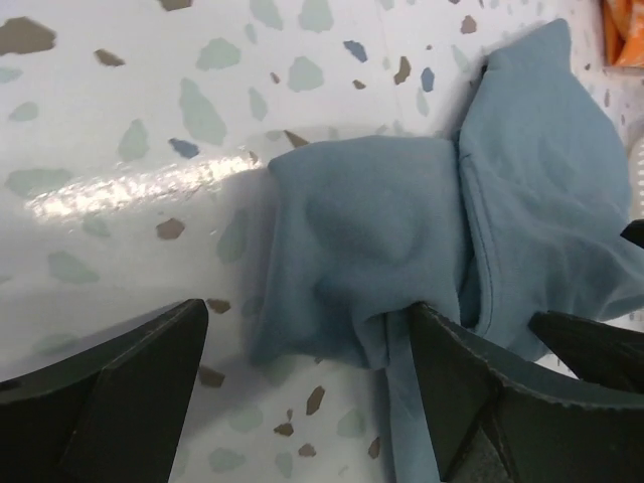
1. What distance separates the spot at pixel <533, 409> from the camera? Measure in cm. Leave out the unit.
6.3
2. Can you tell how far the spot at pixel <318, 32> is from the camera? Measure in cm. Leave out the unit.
18.9
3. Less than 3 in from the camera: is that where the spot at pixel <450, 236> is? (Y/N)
N
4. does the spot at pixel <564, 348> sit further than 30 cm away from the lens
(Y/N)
N
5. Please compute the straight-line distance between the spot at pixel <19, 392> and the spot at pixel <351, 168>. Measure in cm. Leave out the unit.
12.5
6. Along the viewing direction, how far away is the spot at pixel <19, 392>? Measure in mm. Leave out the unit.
65
